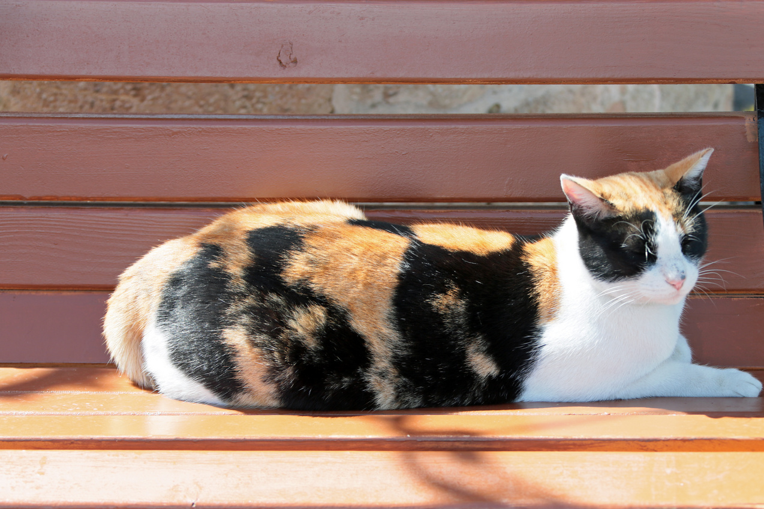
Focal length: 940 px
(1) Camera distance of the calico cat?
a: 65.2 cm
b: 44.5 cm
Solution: a
